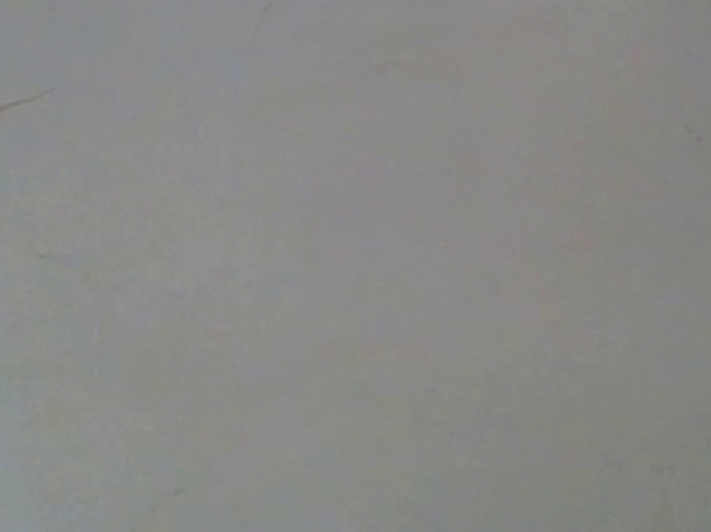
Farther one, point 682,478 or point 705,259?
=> Point 705,259.
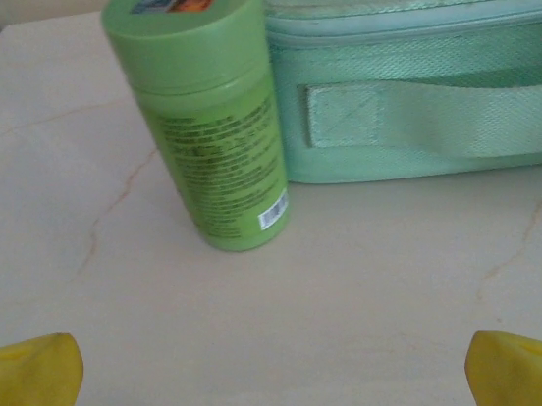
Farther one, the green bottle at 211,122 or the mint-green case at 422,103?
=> The mint-green case.
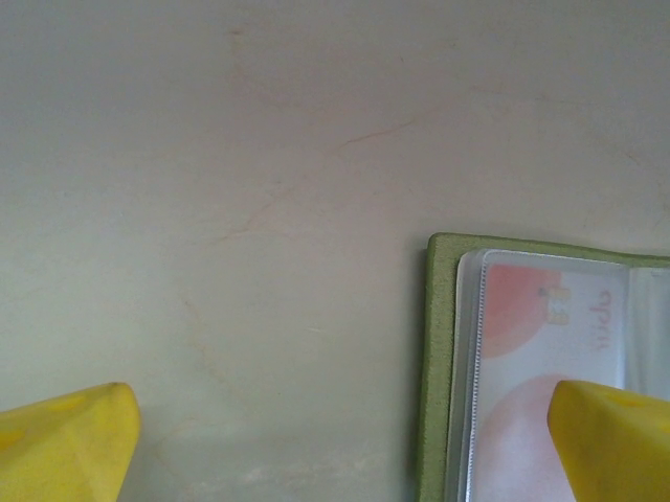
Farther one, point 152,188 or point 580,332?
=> Point 580,332.
